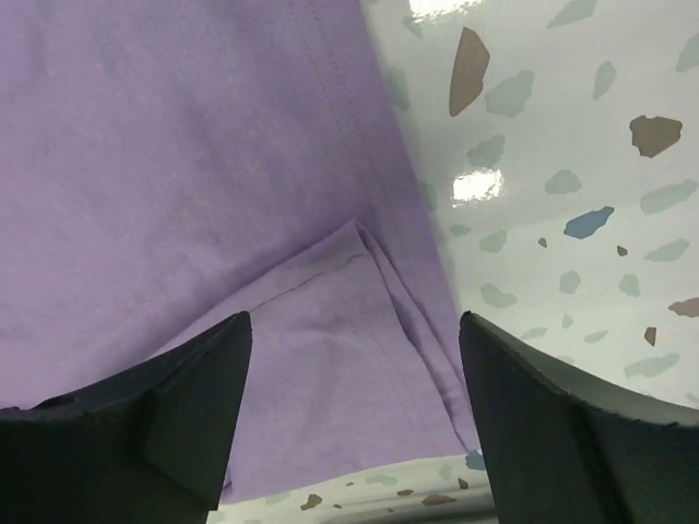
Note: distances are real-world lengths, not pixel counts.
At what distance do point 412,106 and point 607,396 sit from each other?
11.3 centimetres

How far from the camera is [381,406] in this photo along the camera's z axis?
0.734 feet

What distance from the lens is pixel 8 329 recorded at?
0.202 meters

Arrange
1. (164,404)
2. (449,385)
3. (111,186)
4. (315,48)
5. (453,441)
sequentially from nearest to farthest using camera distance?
(164,404) < (315,48) < (111,186) < (449,385) < (453,441)

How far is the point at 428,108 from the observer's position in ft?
0.497

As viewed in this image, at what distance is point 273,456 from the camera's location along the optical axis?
24.7 centimetres

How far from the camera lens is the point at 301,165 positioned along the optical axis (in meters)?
0.162

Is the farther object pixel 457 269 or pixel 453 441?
pixel 453 441

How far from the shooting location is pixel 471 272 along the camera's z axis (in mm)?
186

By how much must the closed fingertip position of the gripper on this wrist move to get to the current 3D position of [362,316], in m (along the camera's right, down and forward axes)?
(0.003, 0.003, 0.045)

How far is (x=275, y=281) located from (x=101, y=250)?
74 mm

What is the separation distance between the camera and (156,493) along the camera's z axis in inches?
3.13

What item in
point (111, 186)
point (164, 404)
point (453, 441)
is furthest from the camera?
point (453, 441)

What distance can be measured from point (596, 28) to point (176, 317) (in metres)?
0.199

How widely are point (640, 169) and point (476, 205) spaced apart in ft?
0.205

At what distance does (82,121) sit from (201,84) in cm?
4.8

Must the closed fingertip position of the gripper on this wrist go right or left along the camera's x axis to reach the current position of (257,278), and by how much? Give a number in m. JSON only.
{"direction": "left", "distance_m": 0.042}

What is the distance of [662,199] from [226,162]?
0.171m

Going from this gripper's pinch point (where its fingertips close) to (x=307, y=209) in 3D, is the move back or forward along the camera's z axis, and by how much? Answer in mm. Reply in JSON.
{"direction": "forward", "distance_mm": 21}

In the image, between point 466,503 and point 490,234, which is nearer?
point 490,234

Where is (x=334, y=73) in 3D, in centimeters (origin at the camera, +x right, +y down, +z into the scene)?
(-0.8, -6.7, 14.6)

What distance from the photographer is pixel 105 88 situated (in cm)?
14.9

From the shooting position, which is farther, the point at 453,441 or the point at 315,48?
the point at 453,441

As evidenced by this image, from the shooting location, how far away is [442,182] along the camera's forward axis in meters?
0.166

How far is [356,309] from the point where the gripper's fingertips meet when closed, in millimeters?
43

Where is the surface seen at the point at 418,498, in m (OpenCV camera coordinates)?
(0.039, 0.146, 0.272)

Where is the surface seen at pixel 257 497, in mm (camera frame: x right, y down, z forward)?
(-62, 140, 261)
